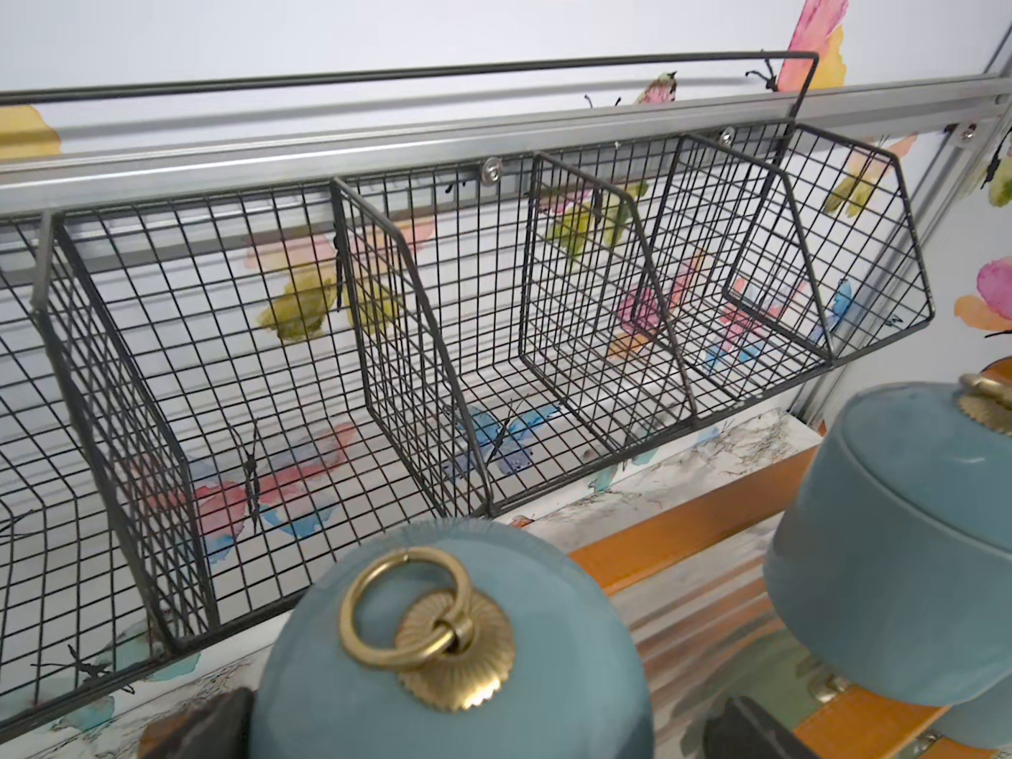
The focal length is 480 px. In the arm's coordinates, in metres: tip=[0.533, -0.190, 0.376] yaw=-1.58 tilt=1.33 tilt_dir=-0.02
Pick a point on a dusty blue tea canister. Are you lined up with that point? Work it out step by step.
Dusty blue tea canister: pixel (971, 519)
Spot straight below the gripper: (478, 712)
Offset right in the picture ≈ 0.128 m
Offset up in the picture ≈ 0.042 m
Picture right, in the arm's axes = (cos(yaw), sin(yaw)) = (cos(-1.58), sin(-1.58)) = (-0.009, -1.000)
Picture up, in the arm's axes = (-sin(yaw), cos(yaw)) = (1.000, -0.009)
Move = offset right · picture right + offset up · picture up = 0.128 · (-0.009, -1.000) + 0.042 · (1.000, -0.009) = (0.041, -0.128) m
Target = tip + move = (0.533, -0.190) + (0.041, -0.128) = (0.574, -0.318) m
Distance to move = √(0.041² + (-0.128)²) = 0.134 m
Lined up (within 0.02 m)? 0.134 ≥ 0.02, so no
